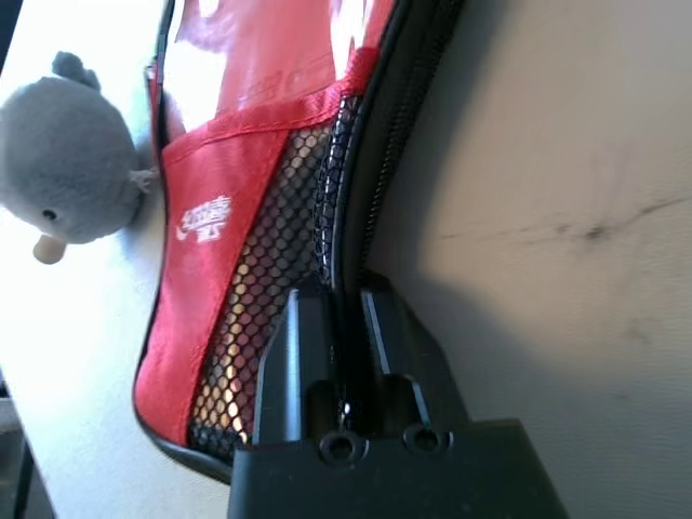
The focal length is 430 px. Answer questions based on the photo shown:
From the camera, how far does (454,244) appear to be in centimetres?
12.4

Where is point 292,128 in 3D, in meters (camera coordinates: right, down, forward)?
(-0.016, -0.043, 0.141)

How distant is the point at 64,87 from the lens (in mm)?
219

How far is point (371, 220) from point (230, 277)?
56mm

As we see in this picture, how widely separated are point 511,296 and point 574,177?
0.111ft

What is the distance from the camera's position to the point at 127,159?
238mm

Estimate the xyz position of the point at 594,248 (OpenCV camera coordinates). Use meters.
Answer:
(0.061, -0.003, 0.102)

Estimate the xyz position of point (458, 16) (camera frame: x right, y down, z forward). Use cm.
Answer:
(3.5, -7.2, 12.6)

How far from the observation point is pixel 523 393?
10.9 cm

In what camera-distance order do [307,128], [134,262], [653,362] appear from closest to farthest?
[653,362] < [307,128] < [134,262]

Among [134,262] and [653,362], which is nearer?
[653,362]

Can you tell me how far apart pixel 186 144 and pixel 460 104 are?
0.118m

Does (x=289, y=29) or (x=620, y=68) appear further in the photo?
(x=289, y=29)

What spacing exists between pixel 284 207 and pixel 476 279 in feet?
0.207

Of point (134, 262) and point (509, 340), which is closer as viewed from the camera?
point (509, 340)

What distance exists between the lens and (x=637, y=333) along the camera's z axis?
3.73 inches

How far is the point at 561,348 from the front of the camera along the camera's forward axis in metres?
0.104

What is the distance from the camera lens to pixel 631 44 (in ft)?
0.328

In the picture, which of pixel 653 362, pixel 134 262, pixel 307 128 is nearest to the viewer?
pixel 653 362

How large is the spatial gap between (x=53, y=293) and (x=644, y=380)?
38.0 cm

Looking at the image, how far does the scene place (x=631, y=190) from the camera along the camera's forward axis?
9.8 centimetres

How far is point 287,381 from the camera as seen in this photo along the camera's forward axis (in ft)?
0.276

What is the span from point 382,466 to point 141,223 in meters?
0.241
